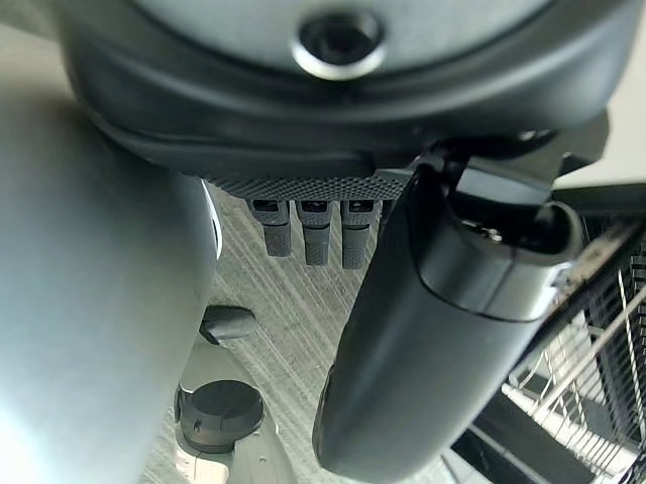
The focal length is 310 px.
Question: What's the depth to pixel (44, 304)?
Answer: 6.4 centimeters.

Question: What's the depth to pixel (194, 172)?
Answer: 6.9 centimeters.

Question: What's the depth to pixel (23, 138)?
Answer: 6.0 centimeters.

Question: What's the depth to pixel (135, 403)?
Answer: 9.3 centimeters.

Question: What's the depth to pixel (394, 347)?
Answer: 6.2 centimeters.

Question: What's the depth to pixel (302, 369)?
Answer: 72.9 centimeters.

